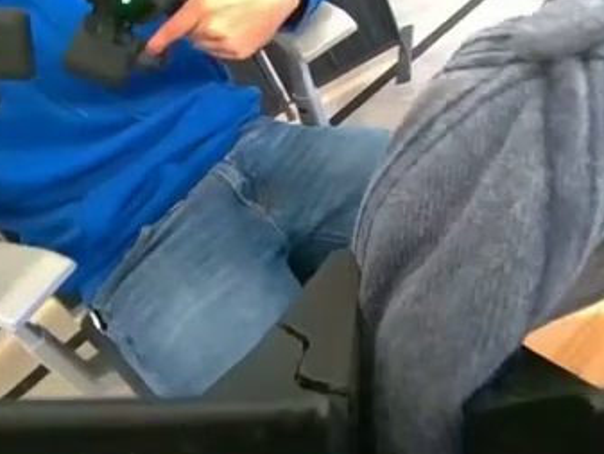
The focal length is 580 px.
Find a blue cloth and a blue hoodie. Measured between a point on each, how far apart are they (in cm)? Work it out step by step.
Blue cloth: pixel (205, 288), depth ≈ 68.7 cm
Blue hoodie: pixel (85, 157), depth ≈ 72.5 cm
Difference in the image plane ≈ 22.2 cm
Depth difference = 72.5 − 68.7 = 3.8 cm
Distance = √(difference in the image plane² + depth difference²) = √(22.2² + 3.8²) = 22.5 cm
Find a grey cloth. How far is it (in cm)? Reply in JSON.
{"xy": [540, 130], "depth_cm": 7.9}
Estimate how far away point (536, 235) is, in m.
0.075
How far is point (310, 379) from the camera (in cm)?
6.0
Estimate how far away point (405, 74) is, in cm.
225.4
